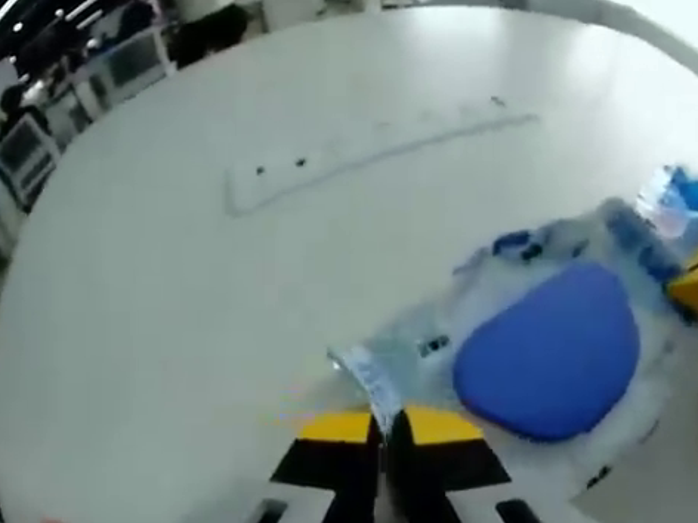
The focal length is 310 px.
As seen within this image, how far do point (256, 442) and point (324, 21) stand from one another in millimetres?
786

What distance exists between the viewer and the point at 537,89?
0.279 meters

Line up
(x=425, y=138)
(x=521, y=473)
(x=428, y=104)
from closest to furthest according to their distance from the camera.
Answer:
(x=521, y=473)
(x=425, y=138)
(x=428, y=104)

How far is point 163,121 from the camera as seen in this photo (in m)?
0.365

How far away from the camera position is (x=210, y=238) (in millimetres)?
203

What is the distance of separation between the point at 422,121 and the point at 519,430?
0.240 m

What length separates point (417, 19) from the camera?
1.669ft

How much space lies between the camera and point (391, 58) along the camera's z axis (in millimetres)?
353

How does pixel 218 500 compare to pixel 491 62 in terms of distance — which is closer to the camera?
pixel 218 500

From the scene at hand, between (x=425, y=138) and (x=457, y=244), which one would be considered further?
(x=425, y=138)

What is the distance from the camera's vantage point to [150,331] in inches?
6.62

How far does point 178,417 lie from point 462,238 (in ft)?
0.616

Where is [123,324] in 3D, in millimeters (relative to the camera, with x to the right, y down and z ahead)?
(-160, 40, 175)

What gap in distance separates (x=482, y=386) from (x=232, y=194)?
209 mm

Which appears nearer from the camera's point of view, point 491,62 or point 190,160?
point 190,160

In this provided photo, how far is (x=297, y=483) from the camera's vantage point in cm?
6.3

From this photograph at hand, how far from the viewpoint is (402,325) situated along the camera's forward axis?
0.465ft

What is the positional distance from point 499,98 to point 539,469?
1.049 feet

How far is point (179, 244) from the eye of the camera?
0.675 ft

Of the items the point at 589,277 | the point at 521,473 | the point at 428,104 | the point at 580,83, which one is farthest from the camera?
the point at 580,83

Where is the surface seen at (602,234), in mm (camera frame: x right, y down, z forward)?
(151, -19, 143)

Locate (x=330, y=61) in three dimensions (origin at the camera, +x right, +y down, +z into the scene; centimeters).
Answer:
(-3.3, -27.7, 37.2)

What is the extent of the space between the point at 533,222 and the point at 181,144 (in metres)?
0.349
